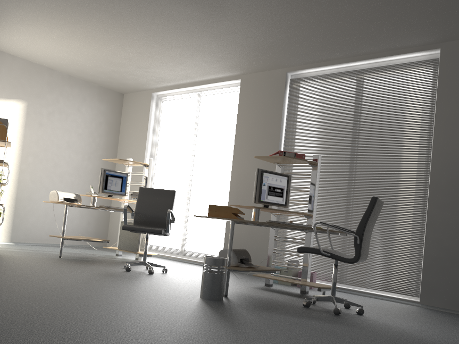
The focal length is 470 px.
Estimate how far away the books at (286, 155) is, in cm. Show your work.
Endpoints: (270, 154), (305, 159)
Physical size: about 39.5 cm
Size in pixels = sqrt((305 - 270)^2 + (159 - 154)^2) = 35 px
Depth = focal length * physical size / size in pixels = 470 * 39.5 / 35 = 530.4 cm
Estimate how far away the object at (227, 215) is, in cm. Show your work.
Endpoints: (207, 215), (243, 218)
Physical size: about 34.7 cm
Size in pixels = sqrt((243 - 207)^2 + (218 - 215)^2) = 36 px
Depth = focal length * physical size / size in pixels = 470 * 34.7 / 36 = 453.0 cm
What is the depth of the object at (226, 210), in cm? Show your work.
Endpoints: (208, 213), (245, 213)
Physical size: about 35.8 cm
Size in pixels = 245 - 208 = 37 px
Depth = focal length * physical size / size in pixels = 470 * 35.8 / 37 = 454.8 cm
